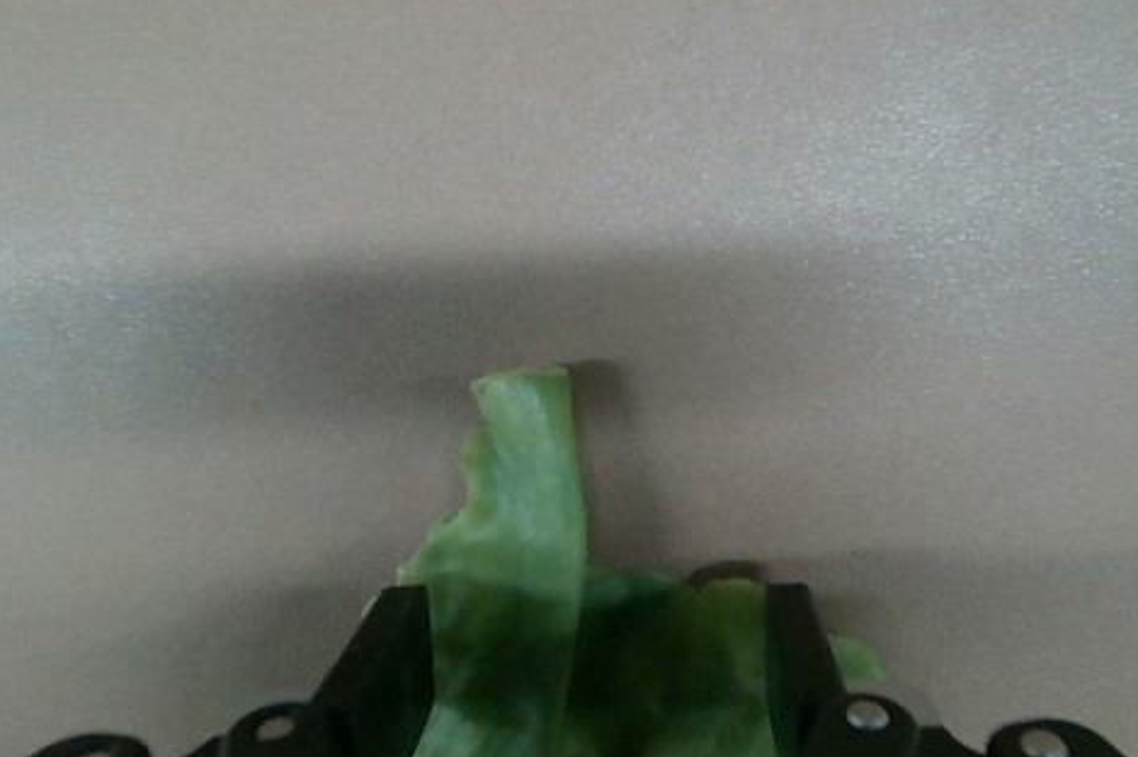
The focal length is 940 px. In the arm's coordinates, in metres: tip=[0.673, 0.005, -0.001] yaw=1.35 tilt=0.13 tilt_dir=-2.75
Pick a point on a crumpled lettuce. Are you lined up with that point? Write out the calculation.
Crumpled lettuce: pixel (520, 501)
Where the gripper would land: (596, 624)
Gap right in the image ≈ -0.011 m
Gap up in the image ≈ 0.024 m
Image right, in the arm's axes = (cos(yaw), sin(yaw)) = (cos(1.35), sin(1.35)) = (0.219, 0.976)
Image up, in the arm's axes = (-sin(yaw), cos(yaw)) = (-0.976, 0.219)
Move = gap right × image right + gap up × image up = -0.011 × (0.219, 0.976) + 0.024 × (-0.976, 0.219) = (-0.026, -0.005) m
Goal = tip + move = (0.673, 0.005) + (-0.026, -0.005) = (0.647, 0.000) m
Distance to move = √((-0.026)² + (-0.005)²) = 0.026 m
Lined up (within 0.02 m)? 0.026 ≥ 0.02, so no
